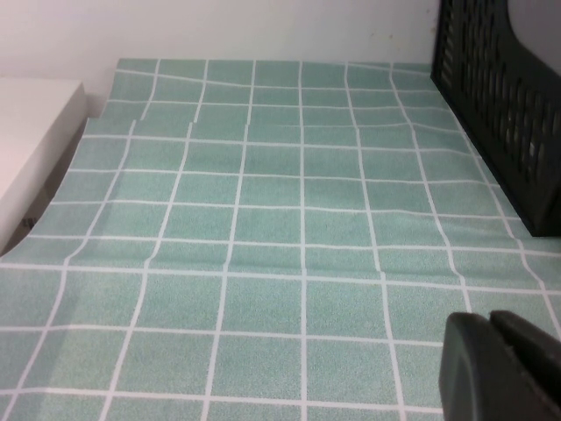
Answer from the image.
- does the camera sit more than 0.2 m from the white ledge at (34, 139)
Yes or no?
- yes
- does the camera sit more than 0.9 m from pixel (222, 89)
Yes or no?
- no
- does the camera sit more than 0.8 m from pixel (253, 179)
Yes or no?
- no
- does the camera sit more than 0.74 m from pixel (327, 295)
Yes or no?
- no
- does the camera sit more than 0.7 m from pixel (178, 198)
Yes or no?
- no
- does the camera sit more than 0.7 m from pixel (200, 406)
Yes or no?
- no
